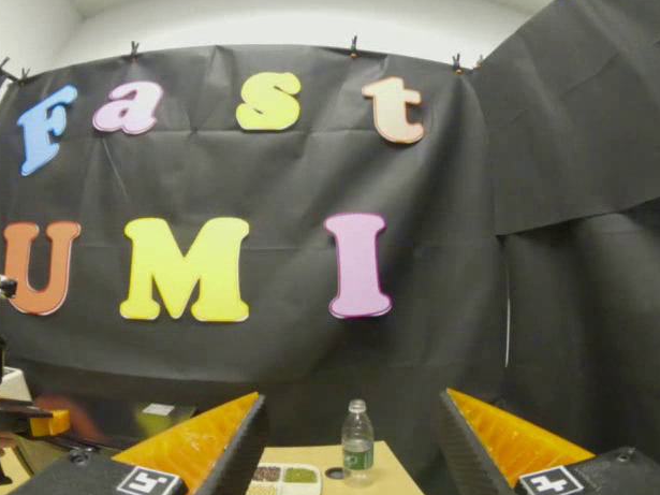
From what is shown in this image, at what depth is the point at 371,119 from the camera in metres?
1.03

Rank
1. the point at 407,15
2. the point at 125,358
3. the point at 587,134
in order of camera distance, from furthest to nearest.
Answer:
the point at 407,15, the point at 125,358, the point at 587,134

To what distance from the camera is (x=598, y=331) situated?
0.58 meters

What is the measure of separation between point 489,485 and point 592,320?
0.78 meters

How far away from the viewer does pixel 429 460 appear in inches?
33.73

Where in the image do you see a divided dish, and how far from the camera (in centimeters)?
(284, 481), 55.7 centimeters

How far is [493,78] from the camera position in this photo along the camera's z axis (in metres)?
0.99

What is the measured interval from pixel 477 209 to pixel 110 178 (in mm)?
1125

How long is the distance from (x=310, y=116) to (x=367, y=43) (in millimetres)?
508

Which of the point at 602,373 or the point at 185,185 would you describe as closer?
the point at 602,373

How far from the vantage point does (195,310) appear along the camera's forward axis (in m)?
0.86

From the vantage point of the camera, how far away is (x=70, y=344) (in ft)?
2.48

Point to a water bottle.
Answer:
(357, 440)

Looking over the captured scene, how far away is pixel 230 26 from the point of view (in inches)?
41.15

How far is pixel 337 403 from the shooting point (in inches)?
33.88

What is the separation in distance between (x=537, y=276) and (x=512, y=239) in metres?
0.17

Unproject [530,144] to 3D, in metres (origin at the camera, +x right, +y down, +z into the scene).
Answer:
(0.576, -0.349, 0.841)

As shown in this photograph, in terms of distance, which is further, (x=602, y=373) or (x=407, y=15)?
(x=407, y=15)

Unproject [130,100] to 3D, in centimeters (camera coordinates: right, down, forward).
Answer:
(-64.9, -54.4, 88.4)
